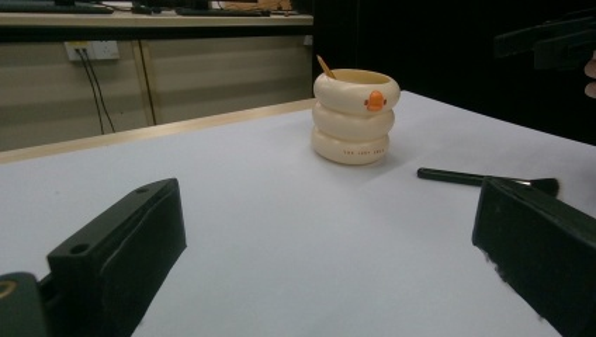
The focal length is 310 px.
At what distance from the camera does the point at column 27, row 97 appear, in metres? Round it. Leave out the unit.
1.14
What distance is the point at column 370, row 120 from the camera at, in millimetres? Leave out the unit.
345
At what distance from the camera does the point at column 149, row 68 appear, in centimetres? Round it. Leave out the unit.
138
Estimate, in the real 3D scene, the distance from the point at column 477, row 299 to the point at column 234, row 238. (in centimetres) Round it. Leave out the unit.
19
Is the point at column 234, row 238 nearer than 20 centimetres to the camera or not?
no
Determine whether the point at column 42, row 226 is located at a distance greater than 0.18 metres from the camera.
yes
